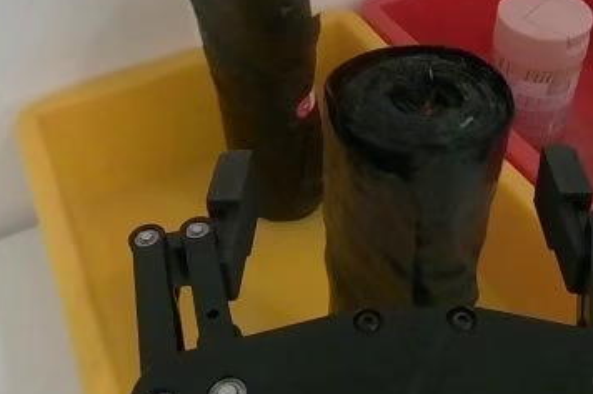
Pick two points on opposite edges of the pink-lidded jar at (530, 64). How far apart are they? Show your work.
True size ~ 4.4 cm
Opposite edges: (494, 58), (579, 74)
Apparent size = sqrt((579 - 494)**2 + (74 - 58)**2) = 86 px
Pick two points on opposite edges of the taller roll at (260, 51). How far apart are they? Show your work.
True size ~ 4.4 cm
Opposite edges: (208, 60), (315, 42)
Apparent size = sqrt((315 - 208)**2 + (60 - 42)**2) = 109 px
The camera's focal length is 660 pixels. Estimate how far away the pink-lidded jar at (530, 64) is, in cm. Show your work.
Distance = focal length * true size / apparent size = 660 * 4.4 / 86 = 33.8 cm
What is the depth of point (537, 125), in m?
0.358
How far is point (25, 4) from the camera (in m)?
0.279
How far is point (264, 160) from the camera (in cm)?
29.7
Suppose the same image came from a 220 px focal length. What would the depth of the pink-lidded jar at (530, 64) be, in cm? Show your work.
Distance = focal length * true size / apparent size = 220 * 4.4 / 86 = 11.3 cm
